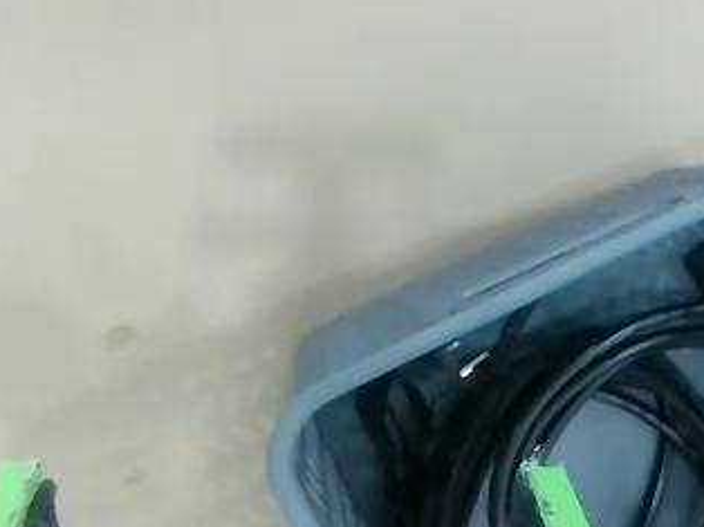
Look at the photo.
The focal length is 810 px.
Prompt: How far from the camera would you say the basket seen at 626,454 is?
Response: 348 mm.

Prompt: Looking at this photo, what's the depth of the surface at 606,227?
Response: 251 mm.

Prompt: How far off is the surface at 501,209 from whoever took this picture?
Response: 335 mm.

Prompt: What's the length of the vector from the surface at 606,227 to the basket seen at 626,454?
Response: 144 mm.

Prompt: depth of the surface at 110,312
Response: 317 mm.

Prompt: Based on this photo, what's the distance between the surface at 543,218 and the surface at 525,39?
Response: 77 mm.

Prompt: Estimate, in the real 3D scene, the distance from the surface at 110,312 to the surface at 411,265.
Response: 123 mm.

